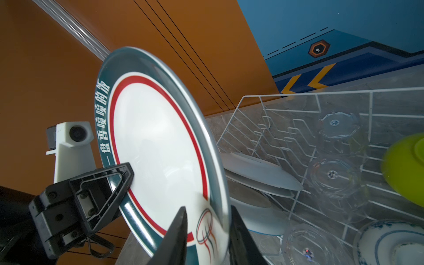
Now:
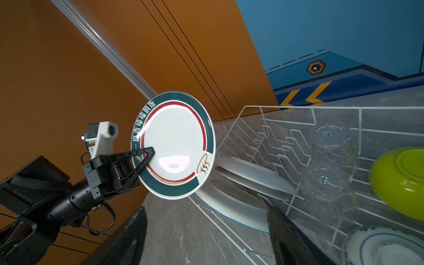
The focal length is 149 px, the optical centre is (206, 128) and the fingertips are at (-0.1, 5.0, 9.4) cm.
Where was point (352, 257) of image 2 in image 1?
[366, 256]
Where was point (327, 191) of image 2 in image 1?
[336, 186]
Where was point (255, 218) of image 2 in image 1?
[259, 220]
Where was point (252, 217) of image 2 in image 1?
[255, 219]
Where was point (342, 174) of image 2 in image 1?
[353, 167]
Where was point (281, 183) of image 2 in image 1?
[286, 179]
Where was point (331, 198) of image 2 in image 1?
[342, 195]
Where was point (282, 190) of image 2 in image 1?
[287, 187]
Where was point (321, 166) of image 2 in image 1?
[329, 159]
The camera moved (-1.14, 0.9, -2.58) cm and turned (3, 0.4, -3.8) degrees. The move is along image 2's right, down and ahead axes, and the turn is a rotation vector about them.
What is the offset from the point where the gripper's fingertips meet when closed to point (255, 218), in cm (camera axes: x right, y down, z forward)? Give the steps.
In image 1: (259, 220)
Lens distortion: small
Without the rotation = (259, 220) rotated by (-3, -0.4, 3.8) degrees = (253, 234)
Shift in y = 234 − 218 = 16 px
Pixels from centre = 234 − 128 = 106 px
Depth = (focal length × move down − pixels from centre × move ahead) ÷ shift = (149 × 0.9 − 106 × (-2.58)) ÷ 16 = (134.1 − (-273.48)) ÷ 16 = 407.58 ÷ 16 = 25.5 cm
Right of the camera ≈ 8.4 cm
Down from the camera ≈ 14.5 cm
Offset = (right, down, depth) − fingertips = (8.4, 14.5, 25.5) − (-0.1, 5.0, 9.4) = (8.5, 9.5, 16.1) cm
Would the fingertips close on that exact spot? no
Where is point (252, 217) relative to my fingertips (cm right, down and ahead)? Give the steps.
In image 1: (255, 219)
Lens distortion: small
Without the rotation = (255, 219) rotated by (-3, -0.4, 3.8) degrees = (249, 233)
Shift in y = 233 − 217 = 16 px
Pixels from centre = 233 − 128 = 105 px
Depth = (focal length × move down − pixels from centre × move ahead) ÷ shift = (149 × 0.9 − 105 × (-2.58)) ÷ 16 = (134.1 − (-270.9)) ÷ 16 = 405 ÷ 16 = 25.3 cm
Right of the camera ≈ 7.8 cm
Down from the camera ≈ 14.1 cm
Offset = (right, down, depth) − fingertips = (7.8, 14.1, 25.3) − (-0.1, 5.0, 9.4) = (7.9, 9.1, 15.9) cm
Would the fingertips close on that exact spot? no
